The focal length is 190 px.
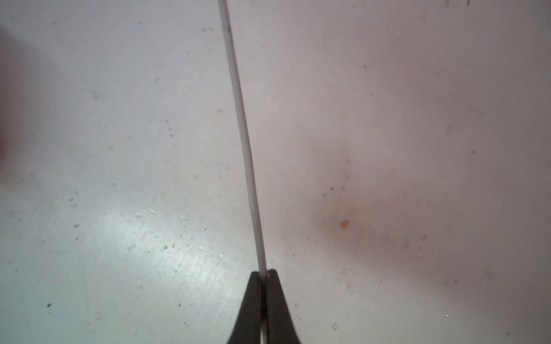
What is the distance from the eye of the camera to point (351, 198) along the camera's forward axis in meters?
0.15

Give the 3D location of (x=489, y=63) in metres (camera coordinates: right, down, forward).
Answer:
(0.180, -0.080, 0.154)

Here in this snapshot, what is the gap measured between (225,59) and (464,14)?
19.4 centimetres

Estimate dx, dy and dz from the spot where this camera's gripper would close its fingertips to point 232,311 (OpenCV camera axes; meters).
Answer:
(-0.025, 0.056, 0.061)

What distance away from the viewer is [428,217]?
15.4cm

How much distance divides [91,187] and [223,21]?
0.17 m

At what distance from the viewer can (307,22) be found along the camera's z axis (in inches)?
6.16

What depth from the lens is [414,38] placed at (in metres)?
0.15

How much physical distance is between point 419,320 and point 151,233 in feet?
0.74

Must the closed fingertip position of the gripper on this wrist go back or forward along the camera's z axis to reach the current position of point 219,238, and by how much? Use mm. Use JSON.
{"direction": "forward", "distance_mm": 62}

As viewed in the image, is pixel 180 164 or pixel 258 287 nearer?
pixel 258 287

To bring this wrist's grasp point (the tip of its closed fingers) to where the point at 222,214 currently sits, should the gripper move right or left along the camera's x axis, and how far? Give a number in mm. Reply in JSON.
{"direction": "left", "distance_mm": 33}

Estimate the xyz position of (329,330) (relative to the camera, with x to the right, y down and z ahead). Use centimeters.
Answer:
(5.2, 11.9, 15.4)

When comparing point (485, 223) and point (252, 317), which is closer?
point (252, 317)

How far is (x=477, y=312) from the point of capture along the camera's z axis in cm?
15.3

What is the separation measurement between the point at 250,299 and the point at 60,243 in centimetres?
18.3

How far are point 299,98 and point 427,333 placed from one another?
203 mm

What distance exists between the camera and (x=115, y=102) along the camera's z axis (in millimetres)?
158

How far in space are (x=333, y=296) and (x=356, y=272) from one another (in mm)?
26

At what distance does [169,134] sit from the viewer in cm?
15.7

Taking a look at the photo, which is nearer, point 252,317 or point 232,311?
point 252,317

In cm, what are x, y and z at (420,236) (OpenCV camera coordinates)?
(12.5, 4.9, 15.4)

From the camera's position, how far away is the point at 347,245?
15.5 cm

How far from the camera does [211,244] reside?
0.513 ft

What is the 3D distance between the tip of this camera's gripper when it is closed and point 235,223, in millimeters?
67
